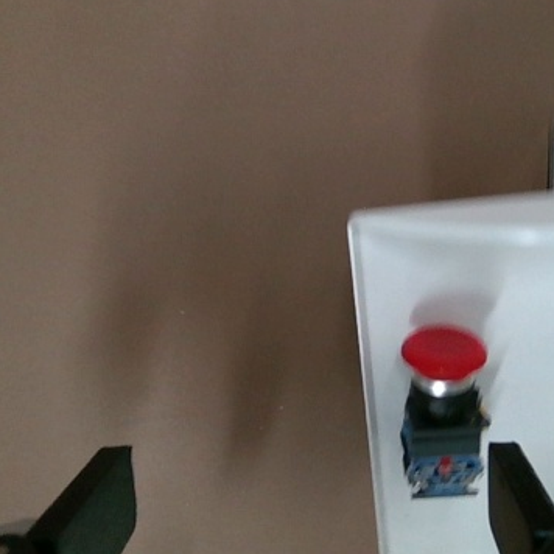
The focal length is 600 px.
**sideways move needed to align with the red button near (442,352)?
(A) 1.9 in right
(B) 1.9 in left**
(A) 1.9 in right

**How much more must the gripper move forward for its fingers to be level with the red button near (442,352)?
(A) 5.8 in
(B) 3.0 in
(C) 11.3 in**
(B) 3.0 in

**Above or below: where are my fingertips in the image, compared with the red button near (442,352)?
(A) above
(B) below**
(B) below

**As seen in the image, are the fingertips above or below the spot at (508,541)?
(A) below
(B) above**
(B) above

